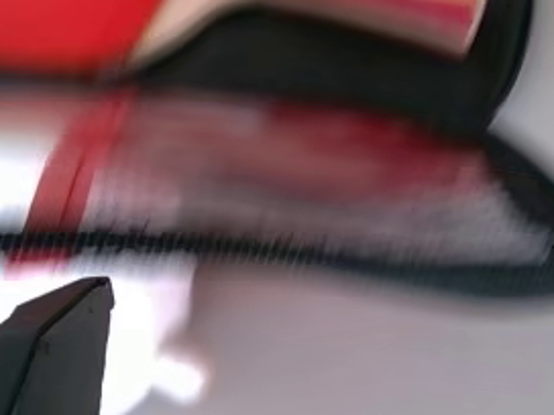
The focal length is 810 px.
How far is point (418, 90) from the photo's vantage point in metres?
0.279

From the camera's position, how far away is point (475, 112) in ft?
0.893

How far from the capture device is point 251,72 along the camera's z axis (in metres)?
0.289

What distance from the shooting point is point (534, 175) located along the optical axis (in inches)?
10.21

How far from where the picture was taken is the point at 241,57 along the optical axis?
29.3 cm

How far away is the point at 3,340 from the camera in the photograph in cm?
9.7

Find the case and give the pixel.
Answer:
(506, 19)
